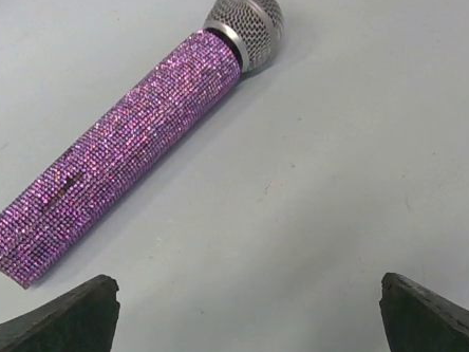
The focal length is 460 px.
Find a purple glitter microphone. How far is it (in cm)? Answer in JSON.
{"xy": [36, 229], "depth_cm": 22.6}
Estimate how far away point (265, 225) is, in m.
0.262
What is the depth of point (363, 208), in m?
0.266
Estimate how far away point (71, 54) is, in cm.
33.4
